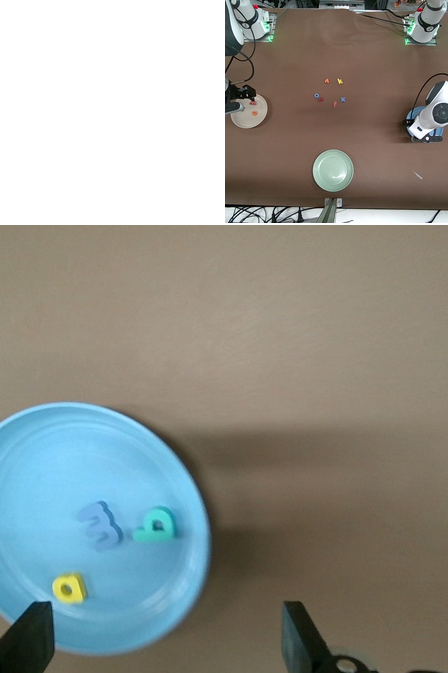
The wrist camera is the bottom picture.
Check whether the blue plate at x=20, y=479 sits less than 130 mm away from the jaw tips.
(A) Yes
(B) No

(B) No

